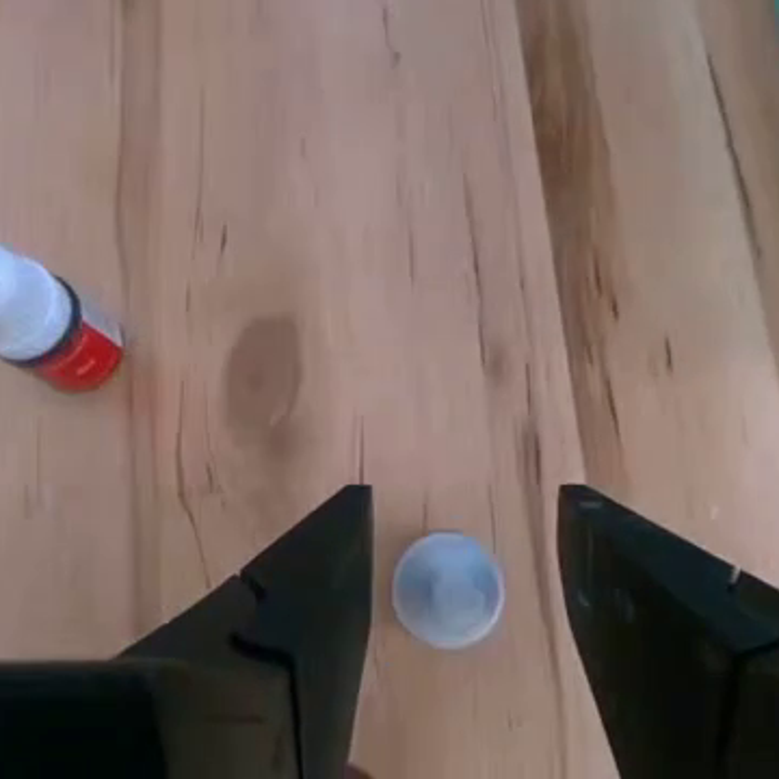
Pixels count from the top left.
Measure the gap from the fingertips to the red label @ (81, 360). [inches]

3.3 inches

